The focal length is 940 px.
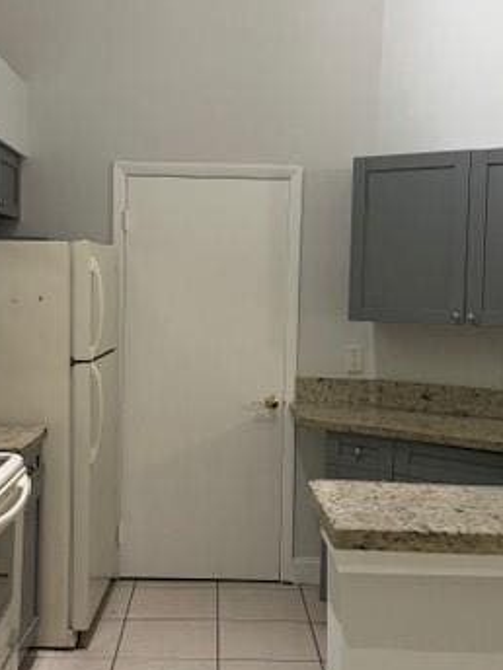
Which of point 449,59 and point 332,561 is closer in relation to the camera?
point 332,561

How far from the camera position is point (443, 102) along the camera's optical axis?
4.20m

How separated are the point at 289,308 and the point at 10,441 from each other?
1.64 m

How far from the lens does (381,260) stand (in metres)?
4.09

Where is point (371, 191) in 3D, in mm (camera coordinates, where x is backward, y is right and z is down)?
(-4137, 528, -632)

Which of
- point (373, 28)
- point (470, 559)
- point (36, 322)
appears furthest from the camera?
point (373, 28)

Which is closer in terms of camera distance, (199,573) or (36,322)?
(36,322)

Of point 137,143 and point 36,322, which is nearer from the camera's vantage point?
point 36,322

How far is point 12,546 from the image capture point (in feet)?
9.58

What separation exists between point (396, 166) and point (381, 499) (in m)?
2.57

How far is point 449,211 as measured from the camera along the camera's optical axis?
3.89 metres

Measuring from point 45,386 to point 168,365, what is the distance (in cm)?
96

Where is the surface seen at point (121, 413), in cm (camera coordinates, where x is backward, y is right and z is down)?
(-446, -62, 38)

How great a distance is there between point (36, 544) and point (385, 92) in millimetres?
2527

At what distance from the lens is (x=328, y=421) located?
13.3 feet

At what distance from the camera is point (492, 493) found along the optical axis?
1.82 m

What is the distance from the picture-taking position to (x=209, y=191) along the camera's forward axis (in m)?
4.40

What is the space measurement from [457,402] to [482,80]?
142cm

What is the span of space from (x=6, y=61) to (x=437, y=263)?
7.13 ft

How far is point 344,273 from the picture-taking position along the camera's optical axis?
4440 millimetres

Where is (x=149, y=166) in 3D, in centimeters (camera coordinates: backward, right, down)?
(-436, -48, -79)

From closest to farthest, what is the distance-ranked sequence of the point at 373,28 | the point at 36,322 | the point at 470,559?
the point at 470,559 → the point at 36,322 → the point at 373,28

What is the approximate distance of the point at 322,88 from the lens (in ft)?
14.3
